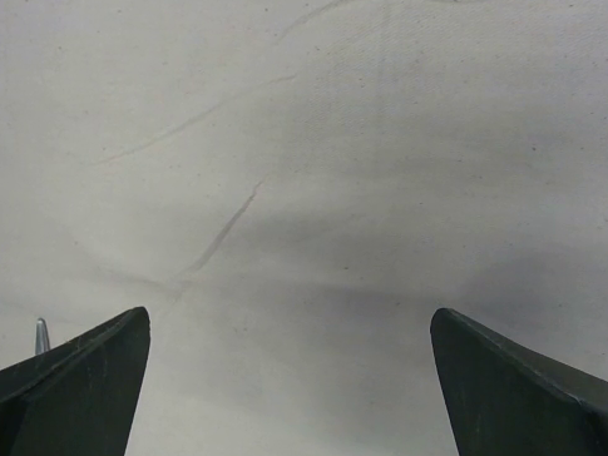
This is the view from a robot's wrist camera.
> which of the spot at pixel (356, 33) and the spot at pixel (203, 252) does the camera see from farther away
The spot at pixel (203, 252).
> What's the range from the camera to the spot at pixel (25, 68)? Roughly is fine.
Approximately 205 millimeters.
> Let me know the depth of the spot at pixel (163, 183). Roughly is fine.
Approximately 194 millimeters.
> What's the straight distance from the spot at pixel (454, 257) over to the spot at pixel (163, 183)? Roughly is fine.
Approximately 112 millimeters.
